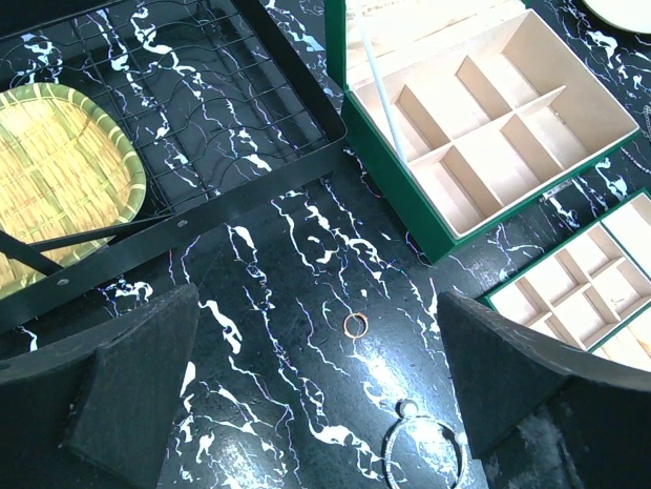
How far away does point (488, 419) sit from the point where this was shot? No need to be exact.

Looks like 11 cm.

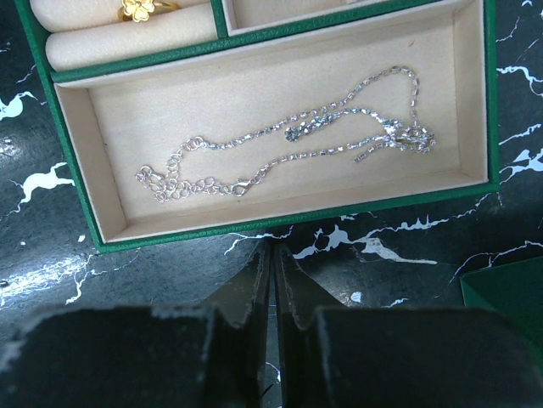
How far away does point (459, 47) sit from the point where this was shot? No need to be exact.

Looks like 12 cm.

